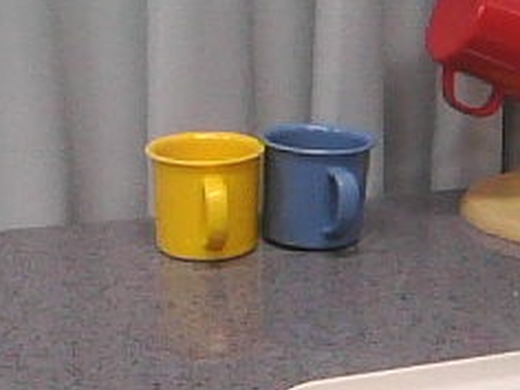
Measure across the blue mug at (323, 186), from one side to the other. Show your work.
True size ≈ 6.7 cm
Opposite edges: (266, 185), (365, 187)
Apparent size = sqrt((365 - 266)^2 + (187 - 185)^2) = 99 px
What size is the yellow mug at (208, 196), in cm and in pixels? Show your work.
True size ≈ 6.7 cm
Opposite edges: (155, 196), (258, 196)
Apparent size = 258 - 155 = 103 px
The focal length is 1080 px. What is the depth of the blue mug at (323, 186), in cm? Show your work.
Depth = focal length * true size / apparent size = 1080 * 6.7 / 99 = 73.1 cm
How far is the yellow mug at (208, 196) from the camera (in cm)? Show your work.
Depth = focal length * true size / apparent size = 1080 * 6.7 / 103 = 70.3 cm
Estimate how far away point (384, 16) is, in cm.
78.5
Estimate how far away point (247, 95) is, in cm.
78.4
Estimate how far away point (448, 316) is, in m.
0.609
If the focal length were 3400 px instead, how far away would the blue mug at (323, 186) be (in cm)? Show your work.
Depth = focal length * true size / apparent size = 3400 * 6.7 / 99 = 230.1 cm
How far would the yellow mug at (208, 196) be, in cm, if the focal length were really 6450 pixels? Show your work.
Depth = focal length * true size / apparent size = 6450 * 6.7 / 103 = 419.6 cm
